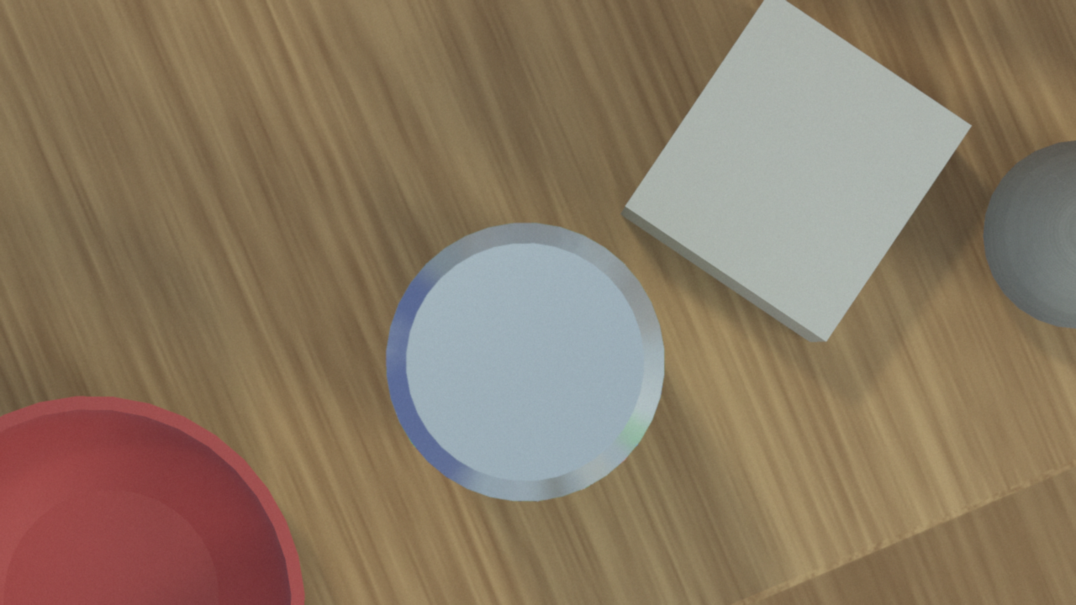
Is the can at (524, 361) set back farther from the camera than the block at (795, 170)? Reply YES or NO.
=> NO
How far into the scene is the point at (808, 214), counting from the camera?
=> 652 millimetres
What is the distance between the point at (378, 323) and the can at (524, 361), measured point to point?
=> 139 millimetres
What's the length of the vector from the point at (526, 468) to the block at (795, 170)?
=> 127 millimetres
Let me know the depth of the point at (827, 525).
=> 691 millimetres
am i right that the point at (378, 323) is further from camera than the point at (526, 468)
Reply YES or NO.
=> YES
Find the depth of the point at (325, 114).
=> 692 millimetres
